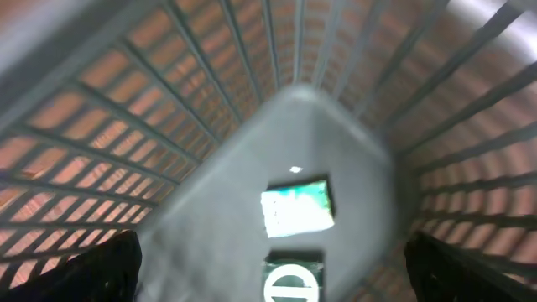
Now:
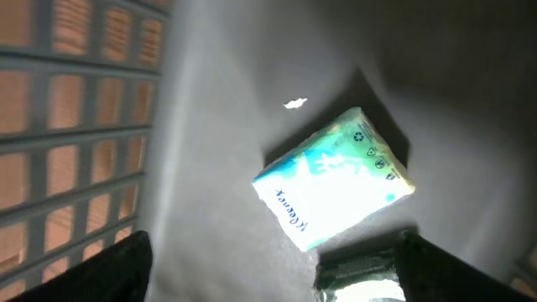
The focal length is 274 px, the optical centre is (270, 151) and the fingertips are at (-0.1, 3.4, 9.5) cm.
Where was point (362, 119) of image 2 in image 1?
[325, 185]
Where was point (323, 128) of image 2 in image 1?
[305, 183]
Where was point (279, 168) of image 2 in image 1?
[281, 189]
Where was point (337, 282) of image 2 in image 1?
[279, 261]
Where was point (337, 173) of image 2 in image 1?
[305, 201]
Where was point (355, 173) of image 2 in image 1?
[314, 206]
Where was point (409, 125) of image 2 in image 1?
[340, 197]
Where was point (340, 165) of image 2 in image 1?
[309, 200]
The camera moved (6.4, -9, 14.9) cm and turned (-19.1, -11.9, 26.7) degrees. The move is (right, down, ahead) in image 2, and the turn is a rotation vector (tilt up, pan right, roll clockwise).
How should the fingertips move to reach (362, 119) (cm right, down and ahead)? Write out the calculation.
Match in image 1: (325, 185)
Lens distortion: small
With the camera's turn undone = (325, 185) rotated by (19.1, 11.9, -26.7) degrees = (377, 49)
Shift in y = 49 − 119 = -70 px
Pixels from centre = 49 − 151 = -102 px
Depth = (focal length × move down − pixels from centre × move ahead) ÷ shift = (274 × (-9) − (-102) × 14.9) ÷ (-70) = (-2466 − (-1519.8)) ÷ (-70) = -946.2 ÷ (-70) = 13.5 cm
Right of the camera = (x − centre x) × depth ÷ focal length = (362 − 270) × 13.5 ÷ 274 = 4.5 cm
Down from the camera = (y − centre y) × depth ÷ focal length = (119 − 151) × 13.5 ÷ 274 = -1.6 cm
Offset = (right, down, depth) − fingertips = (4.5, -1.6, 13.5) − (-0.1, 3.4, 9.5) = (4.6, -5.0, 4.0) cm
Between the fingers? no
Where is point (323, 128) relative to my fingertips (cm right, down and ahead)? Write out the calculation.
Match in image 1: (305, 183)
Lens distortion: small
With the camera's turn undone = (305, 183) rotated by (19.1, 11.9, -26.7) degrees = (355, 58)
Shift in y = 58 − 128 = -70 px
Pixels from centre = 58 − 151 = -93 px
Depth = (focal length × move down − pixels from centre × move ahead) ÷ shift = (274 × (-9) − (-93) × 14.9) ÷ (-70) = (-2466 − (-1385.7)) ÷ (-70) = -1080.3 ÷ (-70) = 15.4 cm
Right of the camera = (x − centre x) × depth ÷ focal length = (323 − 270) × 15.4 ÷ 274 = 3.0 cm
Down from the camera = (y − centre y) × depth ÷ focal length = (128 − 151) × 15.4 ÷ 274 = -1.3 cm
Offset = (right, down, depth) − fingertips = (3.0, -1.3, 15.4) − (-0.1, 3.4, 9.5) = (3.1, -4.7, 5.9) cm
Between the fingers? no
